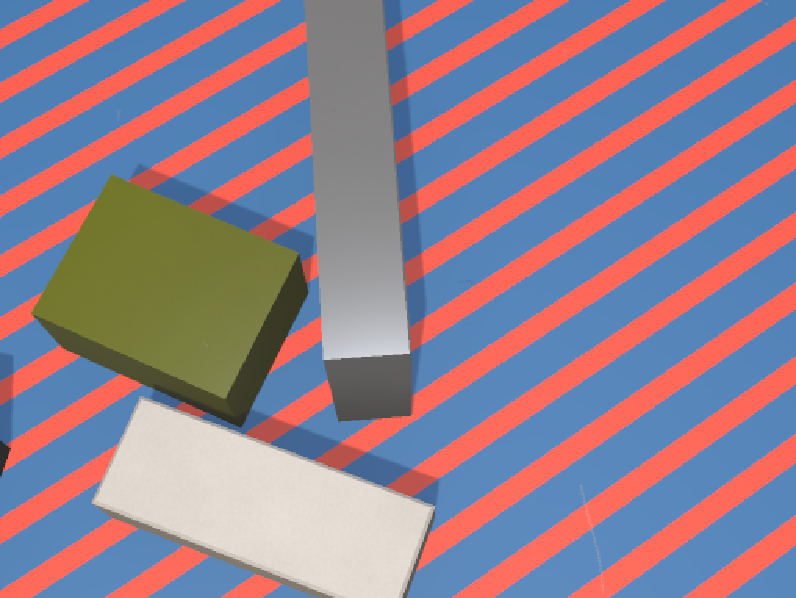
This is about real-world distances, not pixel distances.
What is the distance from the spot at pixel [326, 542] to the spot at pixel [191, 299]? 7.2cm.
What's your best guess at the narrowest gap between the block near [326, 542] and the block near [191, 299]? 0.5cm.
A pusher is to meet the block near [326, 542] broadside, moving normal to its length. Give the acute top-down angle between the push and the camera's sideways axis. 67°.
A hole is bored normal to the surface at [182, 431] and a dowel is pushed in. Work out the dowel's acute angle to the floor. 90°.
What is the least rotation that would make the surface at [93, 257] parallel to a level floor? 0°.
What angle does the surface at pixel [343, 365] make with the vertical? 1°.
